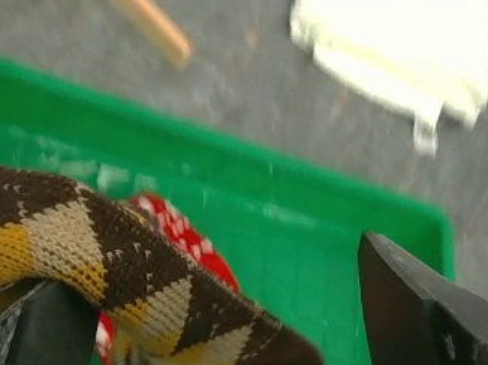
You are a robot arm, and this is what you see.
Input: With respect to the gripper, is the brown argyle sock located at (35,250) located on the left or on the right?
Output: Left
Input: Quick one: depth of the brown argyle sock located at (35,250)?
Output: 11 centimeters
